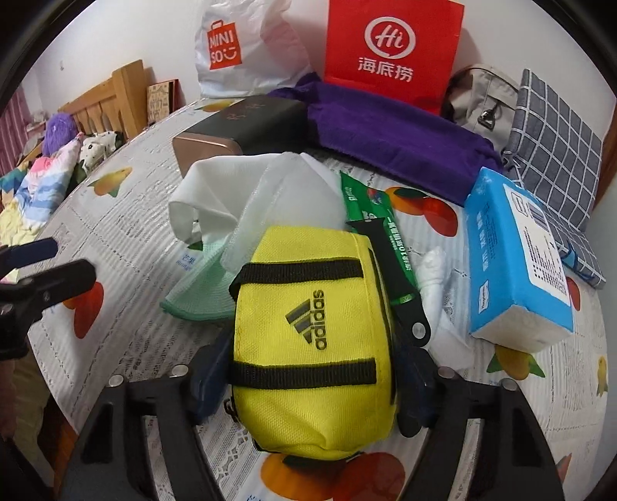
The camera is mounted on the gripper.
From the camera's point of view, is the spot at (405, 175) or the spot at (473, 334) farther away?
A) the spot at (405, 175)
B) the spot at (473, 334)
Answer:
A
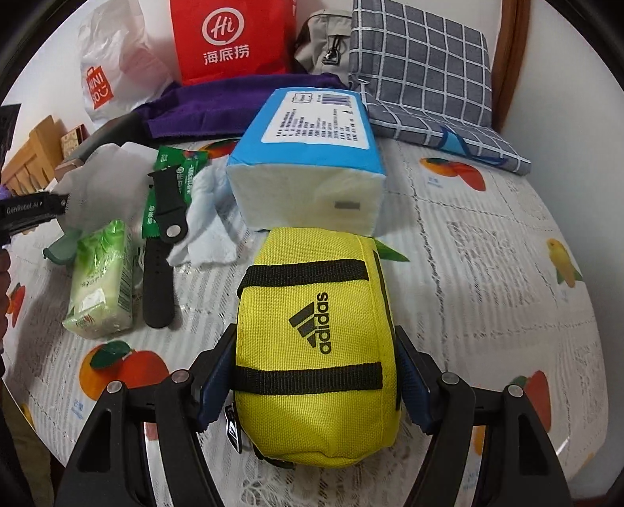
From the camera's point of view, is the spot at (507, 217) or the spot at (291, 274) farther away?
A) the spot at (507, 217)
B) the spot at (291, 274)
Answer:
A
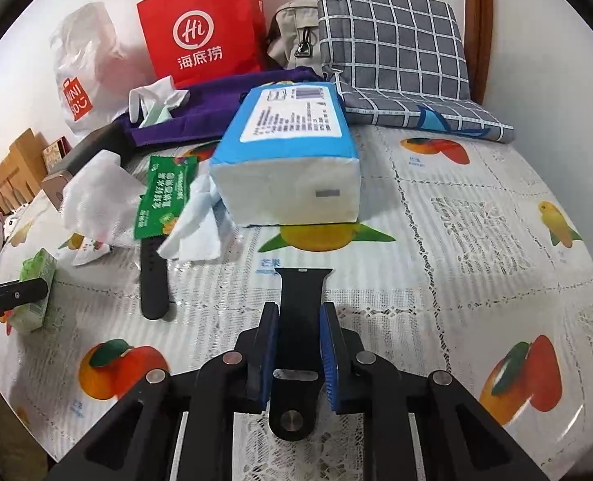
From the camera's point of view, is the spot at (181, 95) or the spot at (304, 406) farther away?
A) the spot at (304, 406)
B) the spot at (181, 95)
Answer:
B
